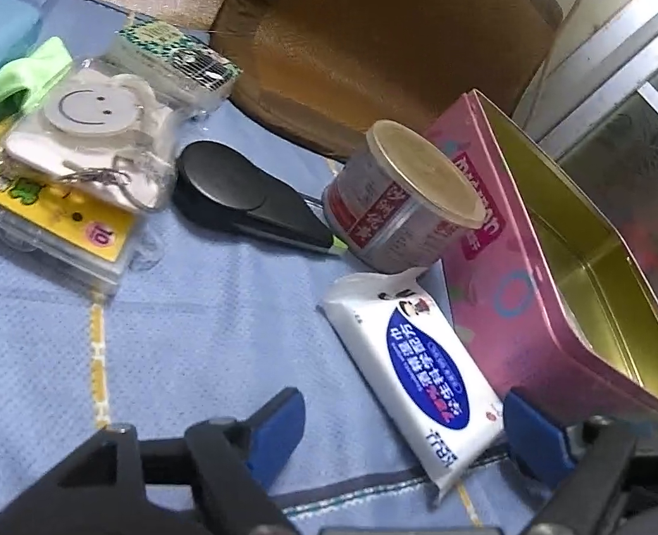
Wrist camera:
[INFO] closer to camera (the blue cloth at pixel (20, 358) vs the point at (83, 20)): The blue cloth at pixel (20, 358)
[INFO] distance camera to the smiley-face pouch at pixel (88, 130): 15 cm
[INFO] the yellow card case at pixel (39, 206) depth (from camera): 14 cm
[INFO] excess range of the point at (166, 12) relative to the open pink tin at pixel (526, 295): 9 cm
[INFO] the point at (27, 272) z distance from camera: 13 cm
